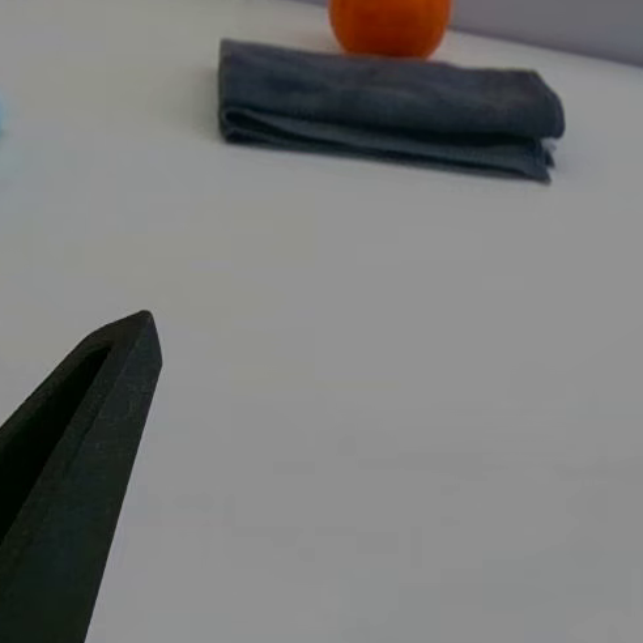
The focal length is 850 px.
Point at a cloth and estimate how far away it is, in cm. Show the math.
Pixel: (373, 106)
Edge pixels: (219, 85), (562, 129)
Size in the image = √((562 - 219)² + (129 - 85)²) = 346 px
True size ≈ 17.8 cm
Depth = focal length · true size / size in the image = 850 · 17.8 / 346 = 43.7 cm
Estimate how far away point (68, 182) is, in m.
0.37
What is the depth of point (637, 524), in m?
0.27
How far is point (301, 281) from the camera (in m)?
0.34
